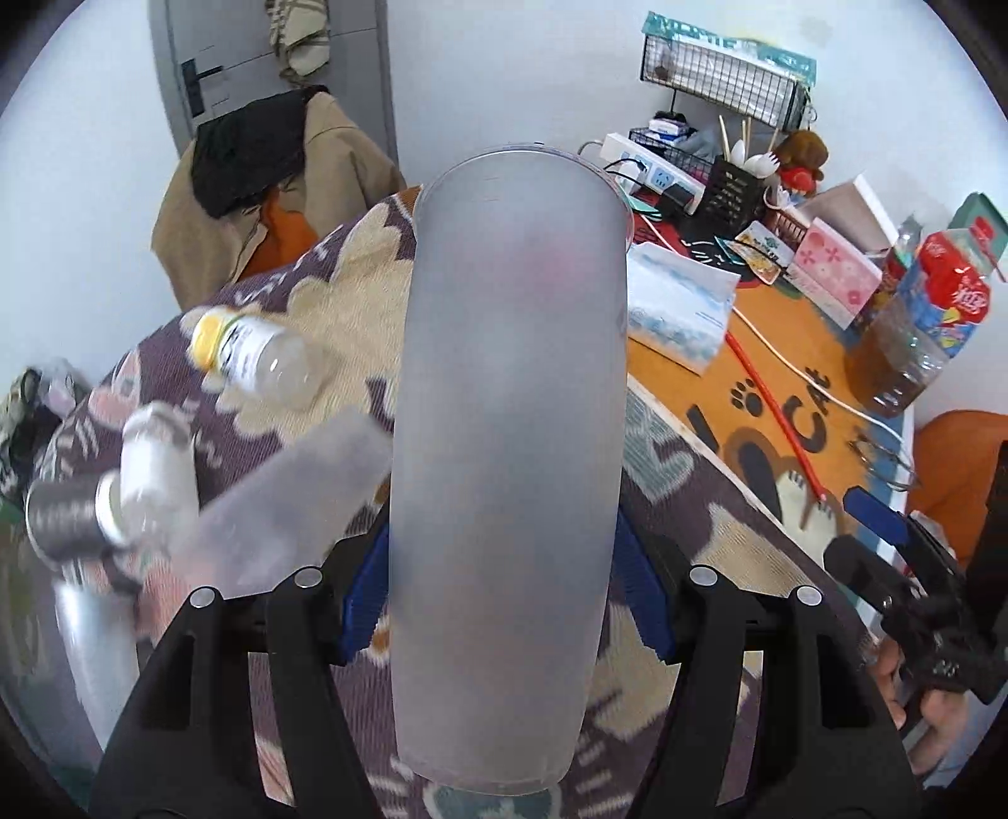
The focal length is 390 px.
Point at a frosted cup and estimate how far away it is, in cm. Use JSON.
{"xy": [512, 388], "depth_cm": 8.8}
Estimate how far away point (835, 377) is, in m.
0.35
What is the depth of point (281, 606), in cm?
6.1
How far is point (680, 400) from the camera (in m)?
0.32
